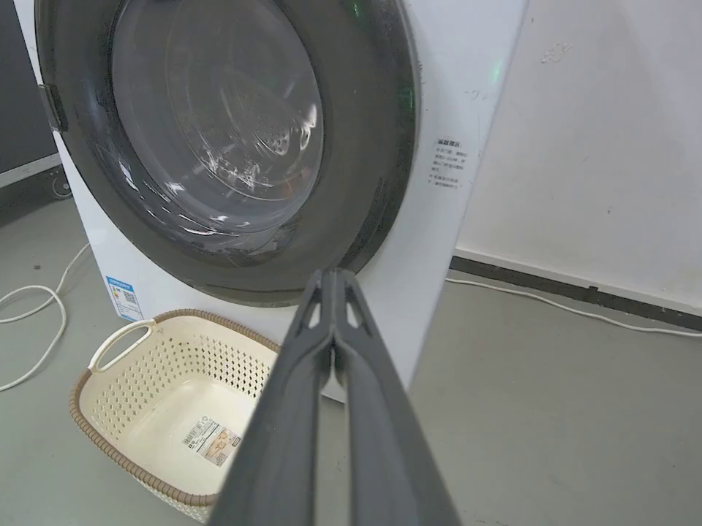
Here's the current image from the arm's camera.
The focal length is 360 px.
Q1. How far apart, point to point, are the surface at <156, 428> and the surface at <188, 428>?
Options: 11.2 centimeters | 23.6 centimeters | 5.3 centimeters
A1. 5.3 centimeters

Q2. Of the surface at <178, 112> and the surface at <480, 224>, which lies nearer to the camera?
Options: the surface at <178, 112> | the surface at <480, 224>
A2. the surface at <178, 112>

Q3. Estimate how far from the lens the surface at <475, 329> is.
Options: 138.5 centimeters | 86.0 centimeters
A3. 86.0 centimeters

Q4. The surface at <156, 428> or the surface at <475, 366>: which one is nearer the camera?
Options: the surface at <156, 428> | the surface at <475, 366>
A4. the surface at <156, 428>

Q5. What distance is the surface at <395, 251> from the camera at?
Options: 61.8 centimeters | 42.8 centimeters
A5. 42.8 centimeters

Q6. Estimate the distance from the camera to the surface at <188, 428>.
Options: 89.9 centimeters | 58.3 centimeters
A6. 58.3 centimeters

